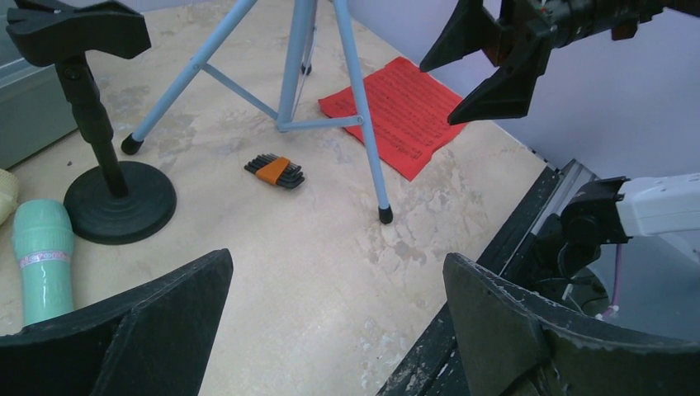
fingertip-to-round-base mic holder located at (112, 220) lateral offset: Left by 25.2 cm
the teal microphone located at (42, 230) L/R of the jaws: Left
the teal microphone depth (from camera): 32.9 cm
